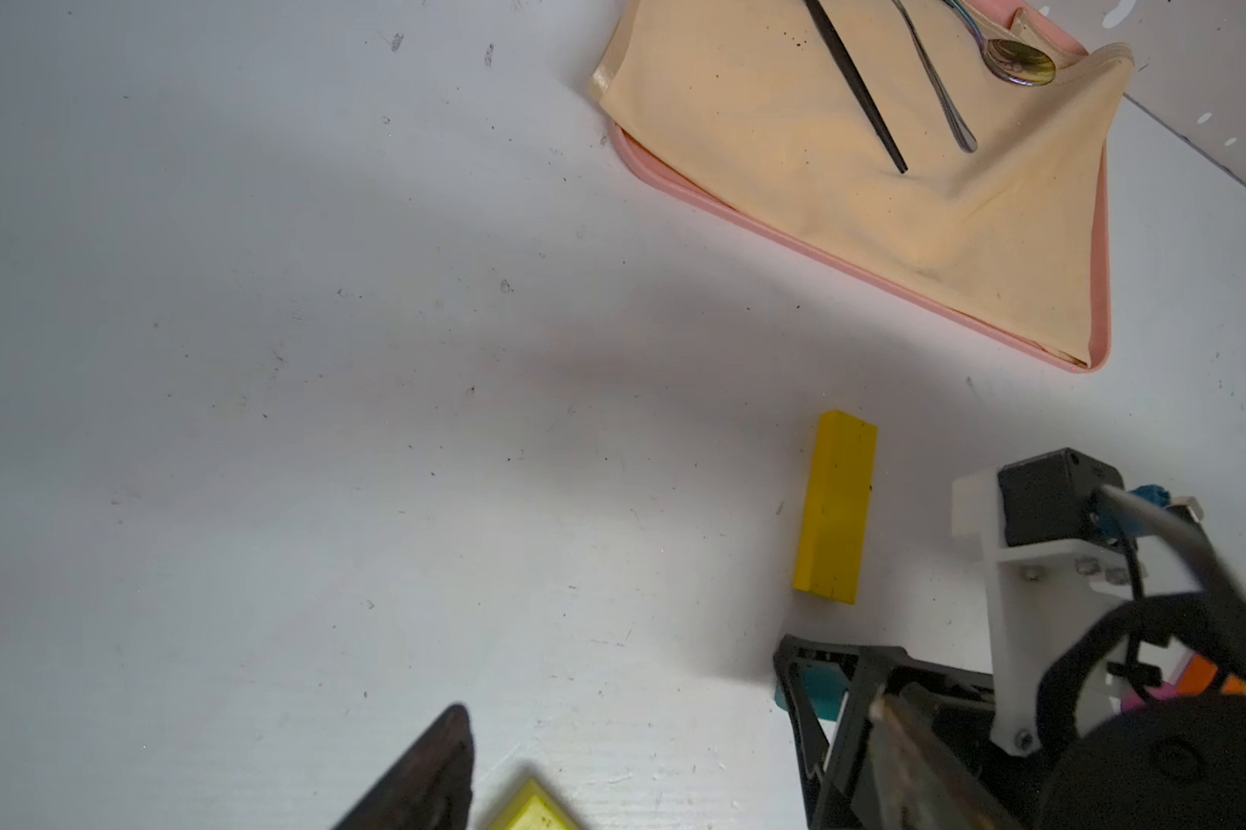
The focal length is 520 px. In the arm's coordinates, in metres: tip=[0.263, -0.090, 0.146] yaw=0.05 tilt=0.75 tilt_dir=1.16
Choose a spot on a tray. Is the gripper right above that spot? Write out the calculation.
Tray: pixel (1098, 332)
Where the gripper would land: (545, 619)
Error right in the image ≈ 0.381 m
Error up in the image ≈ 0.167 m
Image right, in the arm's axes = (cos(yaw), sin(yaw)) = (cos(0.05), sin(0.05)) = (0.999, 0.050)
Image up, in the arm's axes = (-sin(yaw), cos(yaw)) = (-0.050, 0.999)
Move = error right × image right + error up × image up = 0.381 × (0.999, 0.050) + 0.167 × (-0.050, 0.999) = (0.372, 0.186) m
New position = tip + move = (0.263, -0.090) + (0.372, 0.186) = (0.635, 0.096) m
Distance to move = √(0.372² + 0.186²) = 0.416 m
Lined up (within 0.02 m)? 0.416 ≥ 0.02, so no
